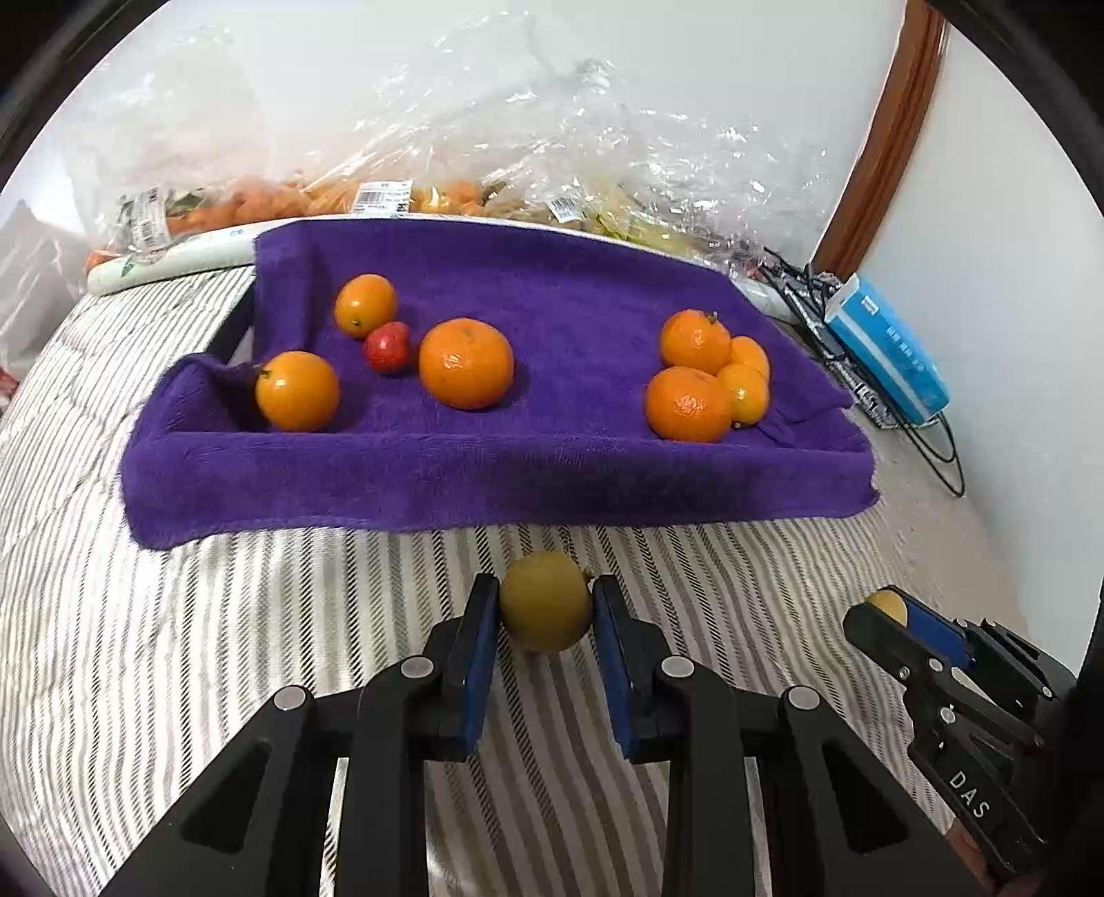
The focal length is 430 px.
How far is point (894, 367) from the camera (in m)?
0.301
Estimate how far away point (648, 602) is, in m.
0.148
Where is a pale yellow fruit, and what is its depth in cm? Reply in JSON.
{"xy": [546, 605], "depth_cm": 10.5}
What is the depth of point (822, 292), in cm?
38.5
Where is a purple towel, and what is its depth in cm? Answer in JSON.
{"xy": [569, 450], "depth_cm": 13.4}
